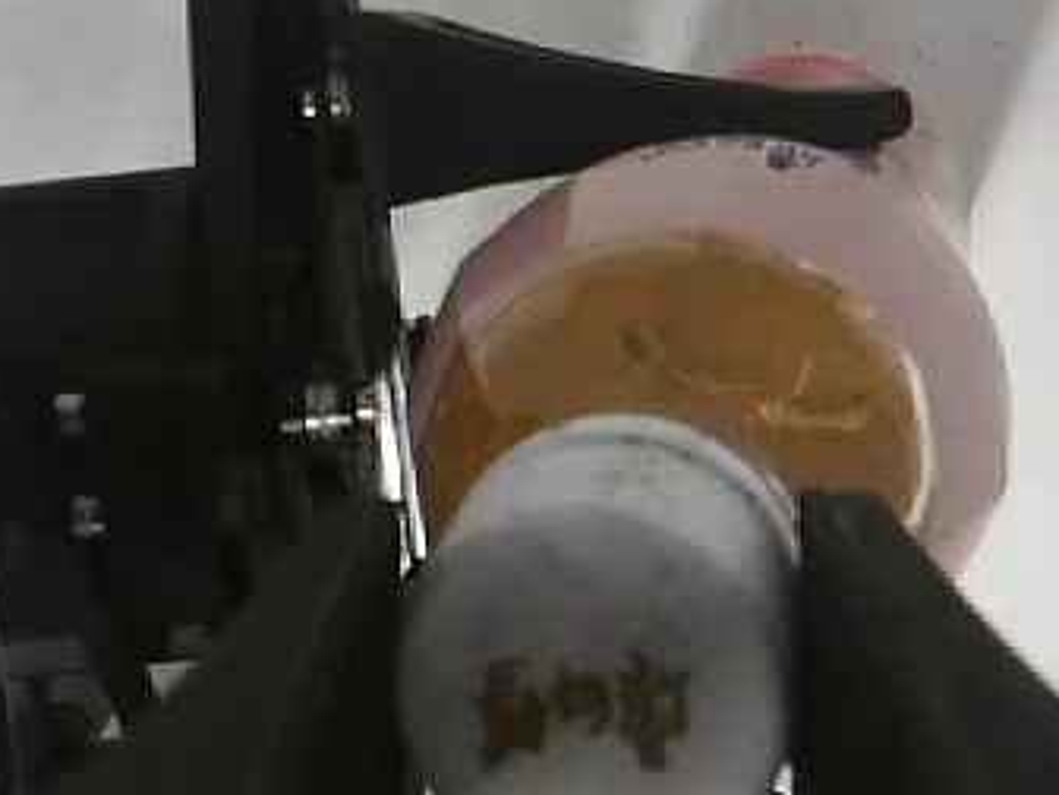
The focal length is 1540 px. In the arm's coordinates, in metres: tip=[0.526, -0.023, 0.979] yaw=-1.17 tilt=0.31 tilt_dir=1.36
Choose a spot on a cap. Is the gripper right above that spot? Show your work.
Cap: at (600, 676)
Spot straight below the gripper: (607, 610)
Offset right in the image: about 0.004 m
Offset up in the image: about 0.006 m (measured in the arm's xy plane; from this camera angle, the point appears below the landing spot)
Image right, in the arm's axes = (cos(yaw), sin(yaw)) = (cos(-1.17), sin(-1.17)) = (0.390, -0.921)
Image up, in the arm's axes = (-sin(yaw), cos(yaw)) = (0.921, 0.390)
Move = offset right * image right + offset up * image up = 0.004 * (0.390, -0.921) + 0.006 * (0.921, 0.390) = (0.007, -0.001) m
Target = tip + move = (0.526, -0.023) + (0.007, -0.001) = (0.533, -0.024) m
Length of the move = sqrt(0.007^2 + (-0.001)^2) = 0.007 m
Lined up (within 0.02 m)? 0.007 < 0.02, so yes
